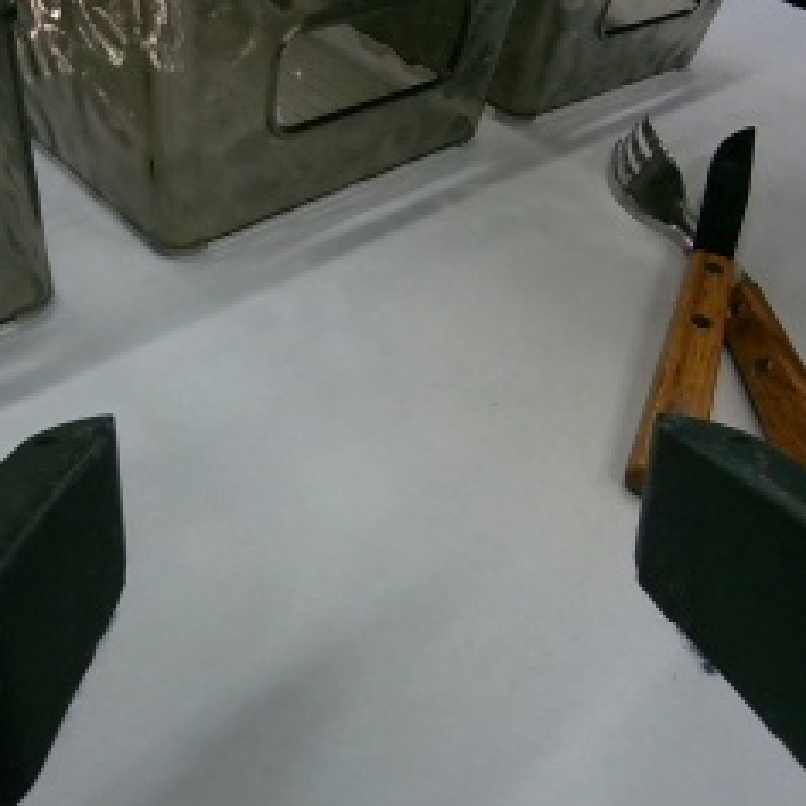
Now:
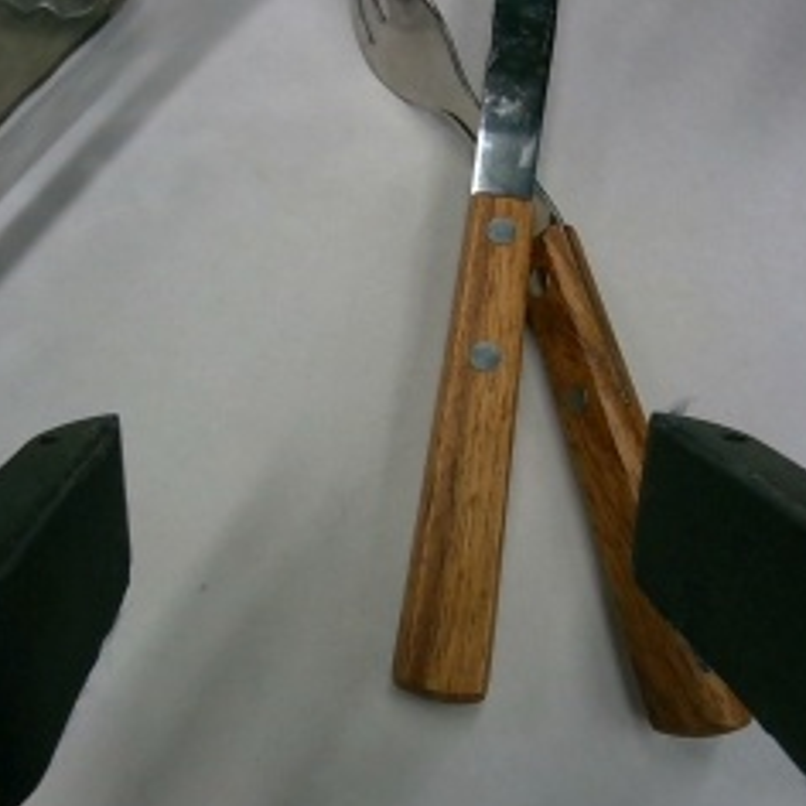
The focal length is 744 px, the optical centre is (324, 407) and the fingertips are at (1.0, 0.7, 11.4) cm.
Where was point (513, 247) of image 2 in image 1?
[722, 276]
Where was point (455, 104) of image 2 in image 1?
[681, 217]
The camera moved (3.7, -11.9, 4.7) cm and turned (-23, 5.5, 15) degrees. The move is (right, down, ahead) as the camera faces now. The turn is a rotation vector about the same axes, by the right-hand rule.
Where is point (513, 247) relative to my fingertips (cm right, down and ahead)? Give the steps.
Same point in image 1: (722, 276)
Lens distortion: small
With the camera's turn undone = (722, 276) rotated by (23, -5.5, -15) degrees = (607, -171)
Parallax in y = -171 - 247 = -418 px
Pixels from centre = -171 - 407 = -578 px
Depth = (focal length * move down - pixels from centre * move ahead) / parallax = (744 * (-11.9) - (-578) * 4.7) / (-418) = (-8853.6 - (-2716.6)) / (-418) = -6137 / (-418) = 14.7 cm
Right of the camera = (x - centre x) * depth / focal length = (513 - 324) * 14.7 / 744 = 3.7 cm
Down from the camera = (y - centre y) * depth / focal length = (247 - 407) * 14.7 / 744 = -3.2 cm
Offset = (right, down, depth) - fingertips = (3.7, -3.2, 14.7) - (1.0, 0.7, 11.4) = (2.7, -3.9, 3.3) cm
Would the fingertips close on that exact spot? no
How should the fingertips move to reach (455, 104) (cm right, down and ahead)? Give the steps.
Same point in image 1: (681, 217)
Lens distortion: small
With the camera's turn undone = (681, 217) rotated by (23, -5.5, -15) degrees = (554, -244)
Parallax in y = -244 - 104 = -348 px
Pixels from centre = -244 - 407 = -651 px
Depth = (focal length * move down - pixels from centre * move ahead) / parallax = (744 * (-11.9) - (-651) * 4.7) / (-348) = (-8853.6 - (-3059.7)) / (-348) = -5793.9 / (-348) = 16.6 cm
Right of the camera = (x - centre x) * depth / focal length = (455 - 324) * 16.6 / 744 = 2.9 cm
Down from the camera = (y - centre y) * depth / focal length = (104 - 407) * 16.6 / 744 = -6.8 cm
Offset = (right, down, depth) - fingertips = (2.9, -6.8, 16.6) - (1.0, 0.7, 11.4) = (1.9, -7.5, 5.2) cm
Would the fingertips close on that exact spot? no
